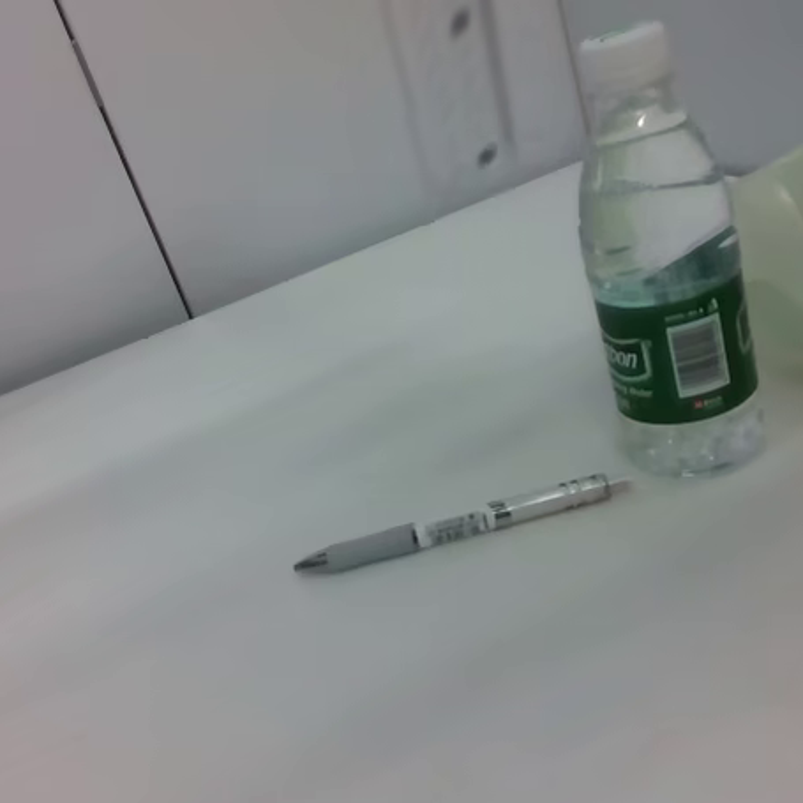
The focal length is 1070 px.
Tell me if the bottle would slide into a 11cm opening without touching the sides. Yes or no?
Yes

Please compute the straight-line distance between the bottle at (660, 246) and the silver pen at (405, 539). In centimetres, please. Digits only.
16.1

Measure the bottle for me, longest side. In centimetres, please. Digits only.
17.9

